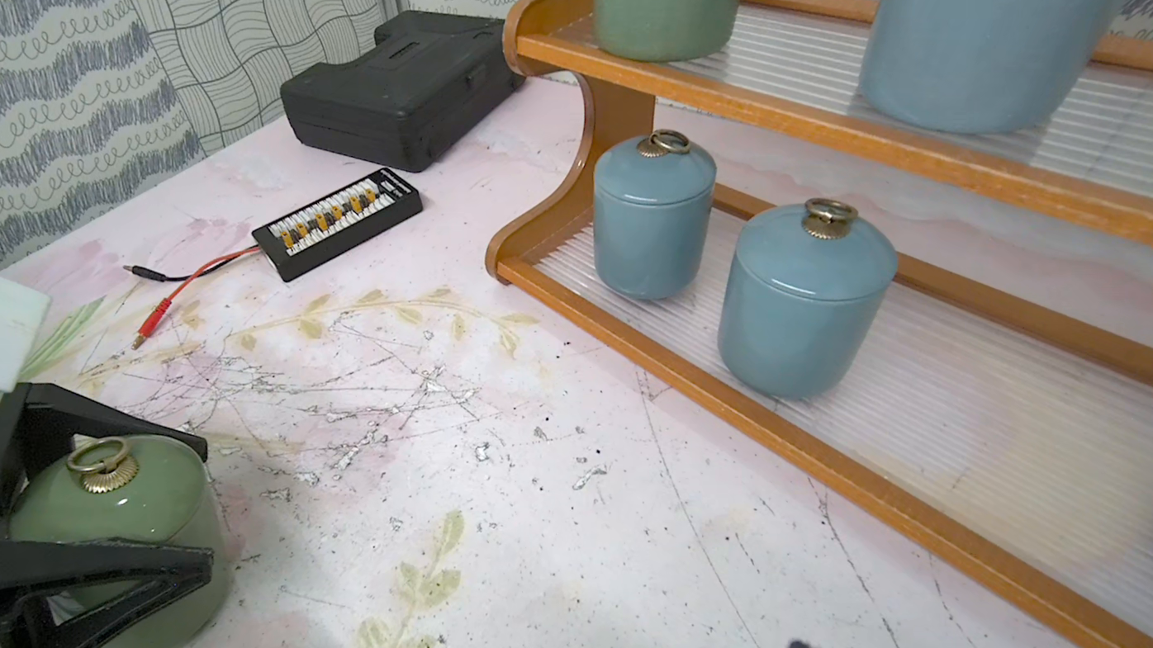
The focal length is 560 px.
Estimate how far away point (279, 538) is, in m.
0.320
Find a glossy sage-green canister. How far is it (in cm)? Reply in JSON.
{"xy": [128, 490], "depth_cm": 24.2}
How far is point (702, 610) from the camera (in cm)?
26.9
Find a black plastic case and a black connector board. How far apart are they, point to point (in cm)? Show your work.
Black plastic case: pixel (387, 108), depth: about 53.1 cm
Black connector board: pixel (371, 205), depth: about 50.7 cm
Gap in the image plane: about 9.3 cm
Depth gap = 53.1 - 50.7 = 2.4 cm
Distance = sqrt(gap in the image plane^2 + depth gap^2) = sqrt(9.3^2 + 2.4^2) = 9.6 cm
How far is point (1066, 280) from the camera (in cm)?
37.9
